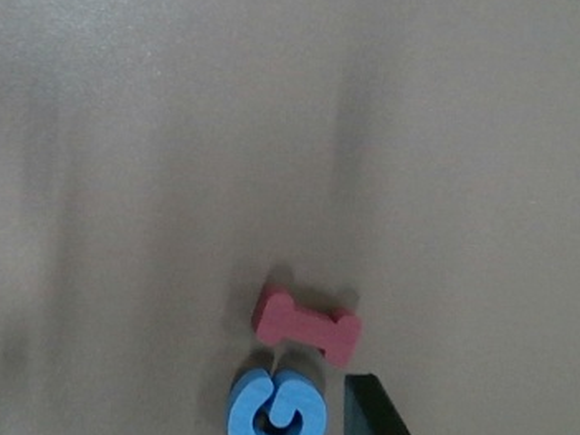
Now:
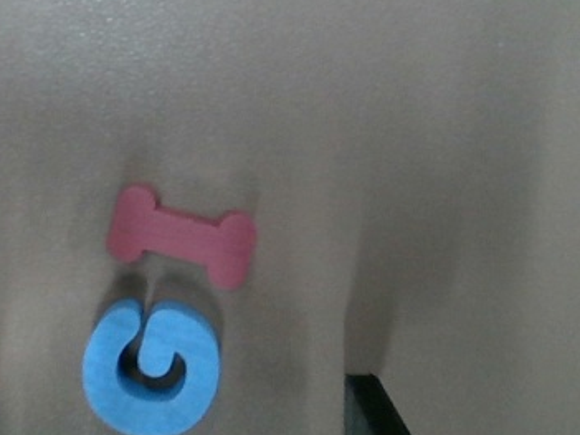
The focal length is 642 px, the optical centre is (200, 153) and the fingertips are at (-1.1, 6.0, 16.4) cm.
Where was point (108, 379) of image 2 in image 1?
[246, 428]
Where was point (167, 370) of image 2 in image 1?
[289, 423]
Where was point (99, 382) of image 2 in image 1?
[240, 430]
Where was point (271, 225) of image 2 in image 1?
[375, 326]
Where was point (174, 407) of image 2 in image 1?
out of view
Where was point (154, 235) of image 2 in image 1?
[291, 327]
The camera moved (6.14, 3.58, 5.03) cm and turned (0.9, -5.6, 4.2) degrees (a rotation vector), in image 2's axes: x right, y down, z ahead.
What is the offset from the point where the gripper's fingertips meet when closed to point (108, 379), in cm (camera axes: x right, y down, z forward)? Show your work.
Match in image 1: (246, 428)
Lens distortion: small
Corrected for the turn = (246, 428) rotated by (-0.9, 5.6, -4.2) degrees = (331, 437)
Parallax in x = 331 - 108 = 223 px
Pixels from centre = 331 - 200 = 131 px
Depth = (focal length · move right - pixels from centre · move ahead) / parallax = (642 · 6.14 - 131 · 5.03) / 223 = (3941.88 - 658.93) / 223 = 3282.95 / 223 = 14.7 cm
Right of the camera = (x - centre x) · depth / focal length = (108 - 200) · 14.7 / 642 = -2.1 cm
Down from the camera = (y - centre y) · depth / focal length = (379 - 153) · 14.7 / 642 = 5.2 cm
Offset = (right, down, depth) - fingertips = (-2.1, 5.2, 14.7) - (-1.1, 6.0, 16.4) = (-1.0, -0.8, -1.7) cm
Between the fingers? yes
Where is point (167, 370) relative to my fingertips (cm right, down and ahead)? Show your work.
Match in image 1: (289, 423)
Lens distortion: small
Corrected for the turn = (289, 423) rotated by (-0.9, 5.6, -4.2) degrees = (375, 431)
Parallax in x = 375 - 167 = 208 px
Pixels from centre = 375 - 200 = 175 px
Depth = (focal length · move right - pixels from centre · move ahead) / parallax = (642 · 6.14 - 175 · 5.03) / 208 = (3941.88 - 880.25) / 208 = 3061.63 / 208 = 14.7 cm
Right of the camera = (x - centre x) · depth / focal length = (167 - 200) · 14.7 / 642 = -0.8 cm
Down from the camera = (y - centre y) · depth / focal length = (370 - 153) · 14.7 / 642 = 5.0 cm
Offset = (right, down, depth) - fingertips = (-0.8, 5.0, 14.7) - (-1.1, 6.0, 16.4) = (0.3, -1.0, -1.7) cm
Between the fingers? maybe
